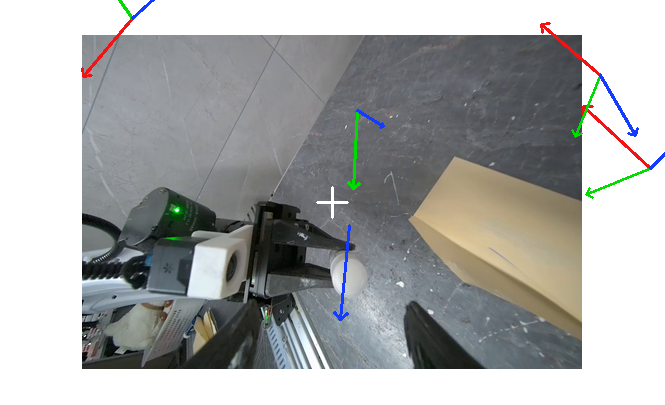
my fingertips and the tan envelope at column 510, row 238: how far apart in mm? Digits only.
269
